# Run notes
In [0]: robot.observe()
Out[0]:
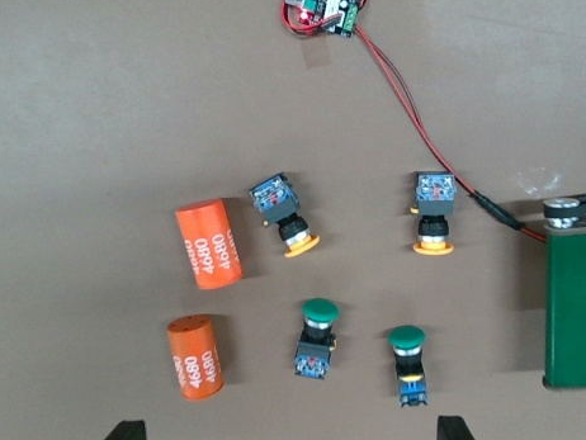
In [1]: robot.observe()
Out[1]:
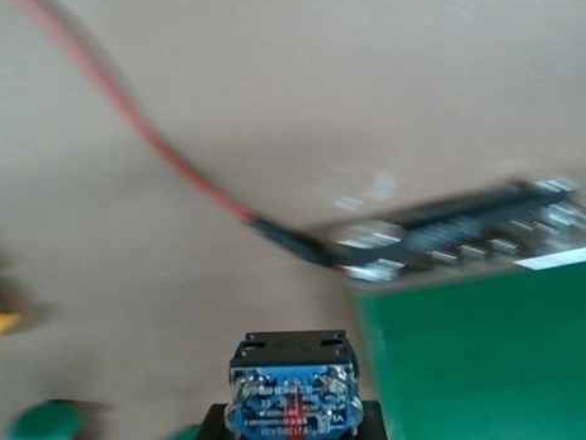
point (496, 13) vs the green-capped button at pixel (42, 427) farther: green-capped button at pixel (42, 427)
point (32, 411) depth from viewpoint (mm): 328
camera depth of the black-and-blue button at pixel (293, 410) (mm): 129
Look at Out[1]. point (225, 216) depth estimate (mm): 294
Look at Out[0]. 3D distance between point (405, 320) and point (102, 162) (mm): 353
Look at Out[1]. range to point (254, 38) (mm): 266
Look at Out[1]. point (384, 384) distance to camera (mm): 246
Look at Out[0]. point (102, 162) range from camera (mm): 512
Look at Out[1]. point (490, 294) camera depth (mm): 225
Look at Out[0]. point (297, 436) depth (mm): 562
